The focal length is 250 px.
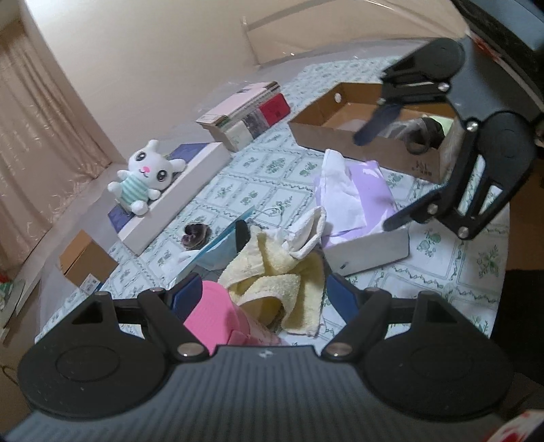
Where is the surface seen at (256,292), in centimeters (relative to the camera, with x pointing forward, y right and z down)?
(24.5, -1.0, 7.6)

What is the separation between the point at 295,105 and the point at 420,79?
2.167 ft

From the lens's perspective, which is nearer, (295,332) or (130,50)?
(295,332)

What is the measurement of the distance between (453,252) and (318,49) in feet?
5.083

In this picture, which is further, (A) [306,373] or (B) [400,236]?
(B) [400,236]

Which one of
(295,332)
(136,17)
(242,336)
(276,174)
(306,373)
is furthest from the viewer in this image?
(136,17)

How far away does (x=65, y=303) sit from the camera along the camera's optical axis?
554mm

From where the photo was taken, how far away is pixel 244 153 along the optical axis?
646 millimetres

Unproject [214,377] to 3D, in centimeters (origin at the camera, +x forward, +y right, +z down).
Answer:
(4.8, -1.2, 3.7)

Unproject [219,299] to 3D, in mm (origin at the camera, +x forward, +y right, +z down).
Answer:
(194, -37, 67)

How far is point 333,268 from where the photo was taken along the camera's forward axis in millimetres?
289

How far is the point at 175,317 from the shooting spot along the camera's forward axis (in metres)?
0.078

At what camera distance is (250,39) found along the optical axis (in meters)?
1.591

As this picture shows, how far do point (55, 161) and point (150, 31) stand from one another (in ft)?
3.989

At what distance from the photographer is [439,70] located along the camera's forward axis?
13.6 cm

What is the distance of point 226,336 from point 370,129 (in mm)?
207

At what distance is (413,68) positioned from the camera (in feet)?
0.514

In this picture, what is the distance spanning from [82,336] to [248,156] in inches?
23.85

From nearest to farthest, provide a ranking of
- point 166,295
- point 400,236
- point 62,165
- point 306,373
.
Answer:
point 306,373 → point 166,295 → point 400,236 → point 62,165

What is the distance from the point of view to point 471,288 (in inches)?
8.22

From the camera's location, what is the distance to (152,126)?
1320 mm

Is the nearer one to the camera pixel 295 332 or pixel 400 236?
pixel 400 236

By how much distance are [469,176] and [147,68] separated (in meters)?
1.584
